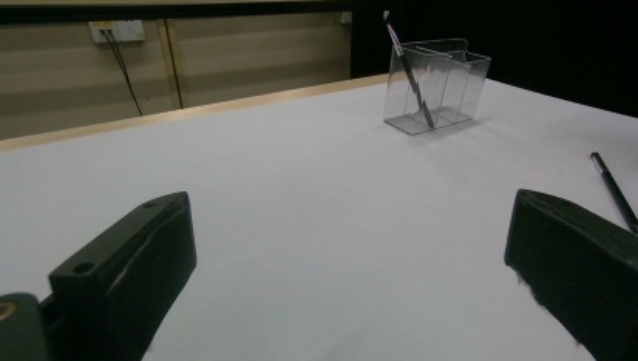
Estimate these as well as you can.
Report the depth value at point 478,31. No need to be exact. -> 108 centimeters
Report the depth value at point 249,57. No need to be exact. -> 157 centimeters
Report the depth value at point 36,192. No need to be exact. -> 29 centimeters
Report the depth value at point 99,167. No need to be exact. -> 34 centimeters
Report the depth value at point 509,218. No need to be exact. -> 29 centimeters
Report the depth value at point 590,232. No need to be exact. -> 7 centimeters
